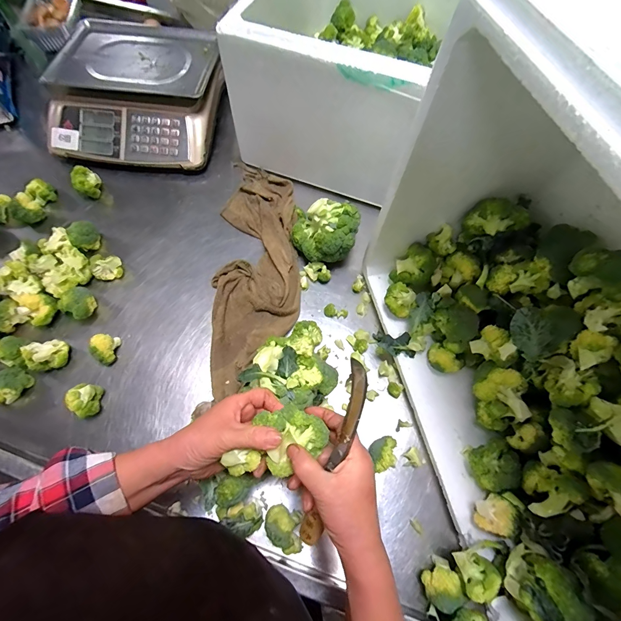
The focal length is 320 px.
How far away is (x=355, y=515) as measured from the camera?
10.93 inches

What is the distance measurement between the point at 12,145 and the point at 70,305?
0.484 metres

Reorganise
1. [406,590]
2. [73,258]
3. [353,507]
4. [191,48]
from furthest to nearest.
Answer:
[191,48]
[73,258]
[406,590]
[353,507]

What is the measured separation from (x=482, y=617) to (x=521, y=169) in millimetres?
568

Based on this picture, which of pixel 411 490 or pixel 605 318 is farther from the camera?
pixel 411 490

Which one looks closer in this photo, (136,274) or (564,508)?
(564,508)

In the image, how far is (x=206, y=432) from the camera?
31.0 cm

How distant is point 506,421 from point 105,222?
80.1 cm

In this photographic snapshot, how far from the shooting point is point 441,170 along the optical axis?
41.1 centimetres

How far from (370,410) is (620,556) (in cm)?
30.4

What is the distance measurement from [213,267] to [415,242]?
37.4cm

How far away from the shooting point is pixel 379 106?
19.78 inches

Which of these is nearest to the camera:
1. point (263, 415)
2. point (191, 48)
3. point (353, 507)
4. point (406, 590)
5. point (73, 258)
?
point (353, 507)

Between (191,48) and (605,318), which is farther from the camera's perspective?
(191,48)

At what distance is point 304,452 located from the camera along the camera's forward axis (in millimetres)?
293

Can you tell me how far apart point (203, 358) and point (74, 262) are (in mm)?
294

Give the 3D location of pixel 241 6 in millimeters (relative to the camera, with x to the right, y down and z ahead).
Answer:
(-113, -499, 522)

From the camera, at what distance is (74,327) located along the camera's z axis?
554mm

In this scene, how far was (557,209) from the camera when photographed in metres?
0.450

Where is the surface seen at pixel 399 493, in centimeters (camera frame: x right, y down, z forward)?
(13.2, 27.0, 46.9)

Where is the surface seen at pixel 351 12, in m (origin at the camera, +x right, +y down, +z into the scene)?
(0.091, -0.659, 0.704)

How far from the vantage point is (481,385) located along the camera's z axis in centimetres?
42.6

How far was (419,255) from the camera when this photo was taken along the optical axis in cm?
51.1
